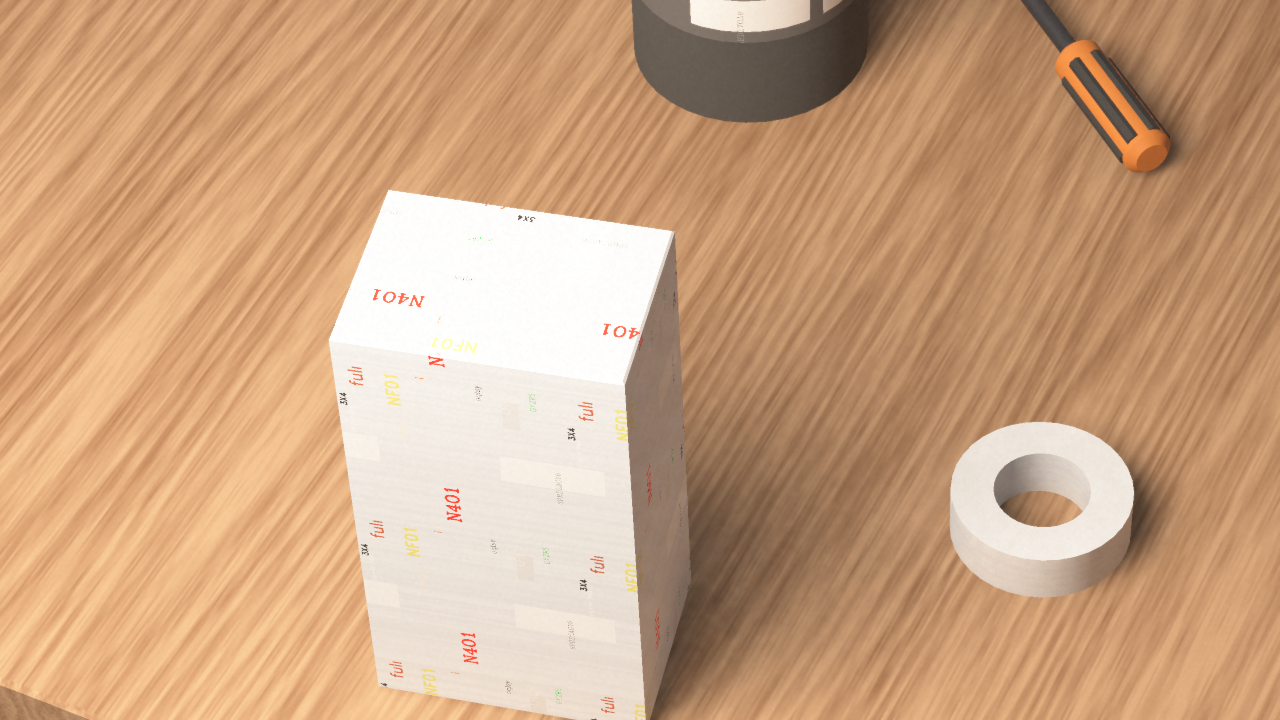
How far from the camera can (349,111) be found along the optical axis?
4.736 feet

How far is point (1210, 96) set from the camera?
4.695ft

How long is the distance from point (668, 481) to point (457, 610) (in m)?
0.078

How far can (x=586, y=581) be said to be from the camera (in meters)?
1.193

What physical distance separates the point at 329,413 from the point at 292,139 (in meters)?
0.138

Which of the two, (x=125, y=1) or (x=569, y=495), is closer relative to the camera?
(x=569, y=495)

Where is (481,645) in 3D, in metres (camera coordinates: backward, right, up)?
(-1.230, -0.050, -0.090)

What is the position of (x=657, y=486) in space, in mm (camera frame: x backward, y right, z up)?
(-1198, 5, -39)

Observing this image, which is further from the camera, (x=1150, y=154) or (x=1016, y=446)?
(x=1150, y=154)

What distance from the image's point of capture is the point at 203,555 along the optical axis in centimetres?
130.1

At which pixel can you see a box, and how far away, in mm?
(516, 455), 1157 mm

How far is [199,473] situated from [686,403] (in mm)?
168

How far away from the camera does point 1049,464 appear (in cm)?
129.5

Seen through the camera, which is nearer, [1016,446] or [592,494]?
[592,494]

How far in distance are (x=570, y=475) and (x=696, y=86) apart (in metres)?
0.302

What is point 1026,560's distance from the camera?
4.140ft

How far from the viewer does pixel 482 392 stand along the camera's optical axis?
113.9 cm

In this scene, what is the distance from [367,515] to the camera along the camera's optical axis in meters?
1.195
